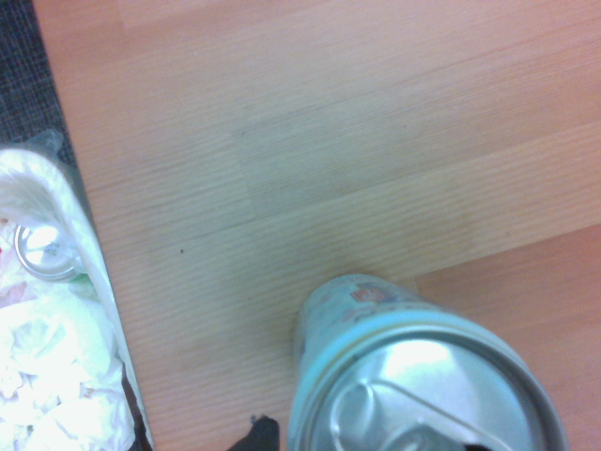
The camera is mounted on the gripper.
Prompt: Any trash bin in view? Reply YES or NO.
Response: YES

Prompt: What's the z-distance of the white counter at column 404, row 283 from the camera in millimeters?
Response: I can't tell, because I don't see any white counter.

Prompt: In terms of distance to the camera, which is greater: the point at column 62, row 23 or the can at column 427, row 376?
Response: the point at column 62, row 23

